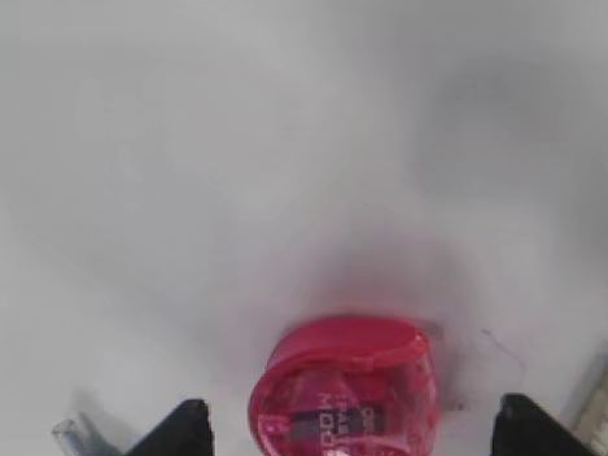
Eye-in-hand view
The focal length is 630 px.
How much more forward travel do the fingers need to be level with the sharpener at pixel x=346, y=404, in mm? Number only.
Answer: 11
